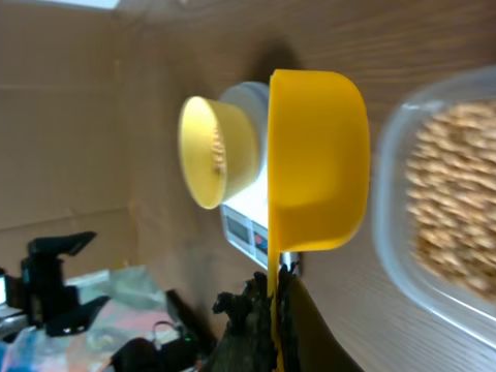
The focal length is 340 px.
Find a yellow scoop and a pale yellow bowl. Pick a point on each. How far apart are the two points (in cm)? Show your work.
Yellow scoop: at (319, 148), depth ~ 10.1 cm
Pale yellow bowl: at (204, 122), depth ~ 38.4 cm
Gap across the image ~ 10.4 cm
Depth gap = 38.4 - 10.1 = 28.3 cm
Straight-line distance = sqrt(gap across the image**2 + depth gap**2) = sqrt(10.4**2 + 28.3**2) = 30.2 cm
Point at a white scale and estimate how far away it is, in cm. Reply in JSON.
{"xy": [243, 210], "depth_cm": 42.4}
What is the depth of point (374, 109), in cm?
26.5
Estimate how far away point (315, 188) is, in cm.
9.9
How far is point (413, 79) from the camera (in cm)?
23.4
